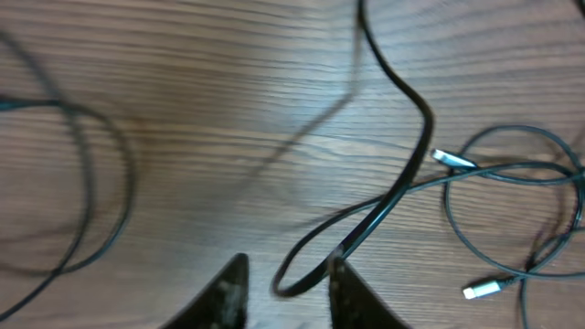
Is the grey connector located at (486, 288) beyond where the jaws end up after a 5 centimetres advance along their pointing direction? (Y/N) Y.
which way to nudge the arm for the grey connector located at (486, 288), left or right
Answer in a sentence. The grey connector located at (486, 288) is positioned to the gripper's right.
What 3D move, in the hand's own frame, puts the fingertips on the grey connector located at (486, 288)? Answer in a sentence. Measured from the fingertips in the tool frame, the grey connector located at (486, 288) lies 17.1 centimetres to the right, 14.0 centimetres down and 11.5 centimetres forward.
